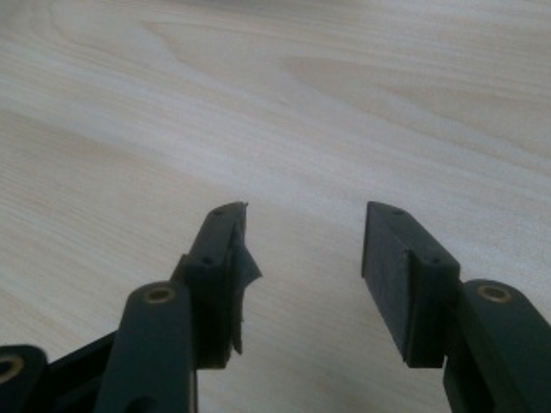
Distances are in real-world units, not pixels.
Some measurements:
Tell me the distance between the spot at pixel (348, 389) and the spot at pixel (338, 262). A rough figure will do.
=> ~4 centimeters
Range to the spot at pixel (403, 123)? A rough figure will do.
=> ~15 centimeters
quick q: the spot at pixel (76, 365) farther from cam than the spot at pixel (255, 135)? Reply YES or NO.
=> NO
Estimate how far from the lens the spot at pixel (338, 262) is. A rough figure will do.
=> ~14 centimeters
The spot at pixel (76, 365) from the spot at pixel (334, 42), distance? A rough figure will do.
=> ~16 centimeters
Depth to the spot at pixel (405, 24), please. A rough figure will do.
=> ~16 centimeters
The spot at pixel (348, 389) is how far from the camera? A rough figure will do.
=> ~13 centimeters
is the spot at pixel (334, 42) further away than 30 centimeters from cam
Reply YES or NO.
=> NO
